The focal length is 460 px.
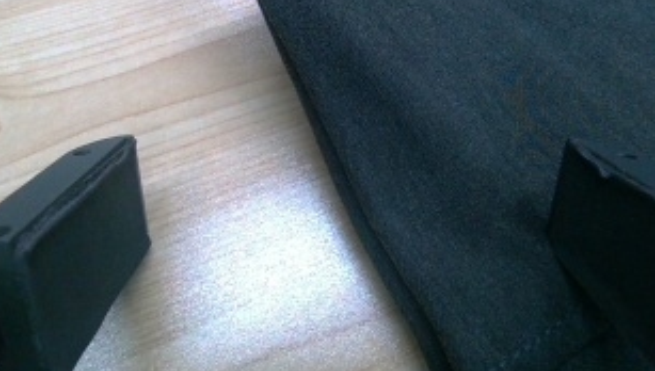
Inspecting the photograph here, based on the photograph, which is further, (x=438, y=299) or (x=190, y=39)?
(x=190, y=39)

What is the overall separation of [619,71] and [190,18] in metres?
0.11

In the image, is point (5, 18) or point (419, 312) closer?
point (419, 312)

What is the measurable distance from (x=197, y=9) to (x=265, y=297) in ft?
0.26

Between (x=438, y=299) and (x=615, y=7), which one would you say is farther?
(x=615, y=7)

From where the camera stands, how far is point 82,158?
7.7 centimetres

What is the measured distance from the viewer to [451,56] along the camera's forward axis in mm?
108

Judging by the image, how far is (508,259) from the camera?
88 millimetres

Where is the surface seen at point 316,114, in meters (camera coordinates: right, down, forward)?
(-0.002, -0.016, 0.101)

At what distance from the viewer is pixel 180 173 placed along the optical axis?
0.10m

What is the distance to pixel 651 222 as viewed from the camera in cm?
6.9

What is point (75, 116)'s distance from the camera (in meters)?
0.11

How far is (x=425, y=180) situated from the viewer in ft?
0.31

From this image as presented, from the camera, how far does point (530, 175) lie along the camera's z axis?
0.312 feet

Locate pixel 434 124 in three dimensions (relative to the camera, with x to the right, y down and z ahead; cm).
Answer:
(2.3, -1.3, 9.8)

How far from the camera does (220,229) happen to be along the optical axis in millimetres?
101

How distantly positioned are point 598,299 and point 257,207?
0.222ft

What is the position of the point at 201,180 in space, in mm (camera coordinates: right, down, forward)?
(-29, -1, 105)

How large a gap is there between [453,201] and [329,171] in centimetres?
2.7

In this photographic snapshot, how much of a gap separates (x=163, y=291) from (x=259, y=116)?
0.04 meters

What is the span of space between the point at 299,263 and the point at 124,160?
0.04 m
